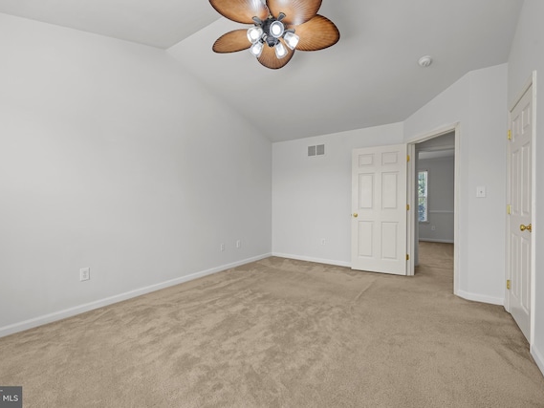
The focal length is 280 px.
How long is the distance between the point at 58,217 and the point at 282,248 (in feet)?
12.4

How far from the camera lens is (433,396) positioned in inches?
65.2

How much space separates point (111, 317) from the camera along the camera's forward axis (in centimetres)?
270

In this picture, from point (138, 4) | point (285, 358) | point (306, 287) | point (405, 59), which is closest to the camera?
point (285, 358)

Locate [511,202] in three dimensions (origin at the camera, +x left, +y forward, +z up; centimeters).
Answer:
(-232, 278, 2)

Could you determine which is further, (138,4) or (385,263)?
(385,263)

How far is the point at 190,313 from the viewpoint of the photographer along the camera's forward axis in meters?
2.79

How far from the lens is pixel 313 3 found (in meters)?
1.74

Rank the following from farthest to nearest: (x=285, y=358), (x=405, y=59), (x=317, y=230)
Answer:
(x=317, y=230)
(x=405, y=59)
(x=285, y=358)

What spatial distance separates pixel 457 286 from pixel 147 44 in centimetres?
468

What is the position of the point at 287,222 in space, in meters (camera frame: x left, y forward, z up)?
(-0.29, 5.46, -0.36)

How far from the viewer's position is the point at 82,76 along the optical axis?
277 centimetres

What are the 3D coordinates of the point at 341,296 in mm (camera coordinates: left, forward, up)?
(-824, 3343, -1106)

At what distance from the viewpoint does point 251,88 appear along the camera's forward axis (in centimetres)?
396

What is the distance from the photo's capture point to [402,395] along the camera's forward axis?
5.44ft

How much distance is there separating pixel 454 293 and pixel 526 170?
1.73 metres

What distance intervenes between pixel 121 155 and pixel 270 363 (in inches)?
105

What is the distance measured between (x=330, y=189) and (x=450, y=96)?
2.20 meters

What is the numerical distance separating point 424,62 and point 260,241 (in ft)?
12.1

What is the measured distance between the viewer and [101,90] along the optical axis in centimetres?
293

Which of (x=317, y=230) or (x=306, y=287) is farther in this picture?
(x=317, y=230)

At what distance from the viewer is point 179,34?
123 inches

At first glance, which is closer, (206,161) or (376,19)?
(376,19)
